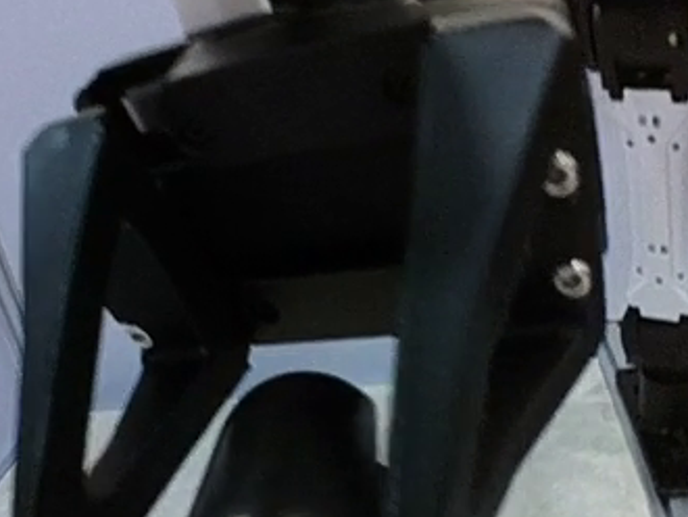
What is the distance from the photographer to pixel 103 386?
3.016 ft

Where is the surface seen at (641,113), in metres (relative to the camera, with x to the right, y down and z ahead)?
(0.206, -0.103, 0.459)

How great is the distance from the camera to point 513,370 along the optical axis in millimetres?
107

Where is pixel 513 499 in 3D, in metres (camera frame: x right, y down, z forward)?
(0.150, 0.207, 0.579)

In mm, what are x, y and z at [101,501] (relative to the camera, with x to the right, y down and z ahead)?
(-37, 37, 99)

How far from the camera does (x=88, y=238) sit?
10.6cm

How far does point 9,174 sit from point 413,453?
0.882m

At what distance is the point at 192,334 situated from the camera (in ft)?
0.448

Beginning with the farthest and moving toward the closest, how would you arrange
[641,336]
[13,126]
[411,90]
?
[13,126]
[641,336]
[411,90]

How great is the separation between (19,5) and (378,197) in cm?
78.3

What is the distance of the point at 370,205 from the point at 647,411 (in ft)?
1.827

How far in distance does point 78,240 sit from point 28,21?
0.779 metres

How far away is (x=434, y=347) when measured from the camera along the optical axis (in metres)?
0.075

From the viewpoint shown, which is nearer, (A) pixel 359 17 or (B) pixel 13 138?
(A) pixel 359 17

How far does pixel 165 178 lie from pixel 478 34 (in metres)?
0.068

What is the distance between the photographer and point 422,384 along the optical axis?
0.242 ft

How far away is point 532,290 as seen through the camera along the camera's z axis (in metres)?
0.111

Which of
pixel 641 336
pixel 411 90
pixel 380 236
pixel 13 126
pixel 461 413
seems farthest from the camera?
pixel 13 126

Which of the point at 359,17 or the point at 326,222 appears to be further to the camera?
the point at 326,222

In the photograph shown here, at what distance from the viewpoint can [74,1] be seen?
0.738m

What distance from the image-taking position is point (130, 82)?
0.133 m

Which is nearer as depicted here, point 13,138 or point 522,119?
point 522,119

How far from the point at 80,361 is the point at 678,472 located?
0.575 metres
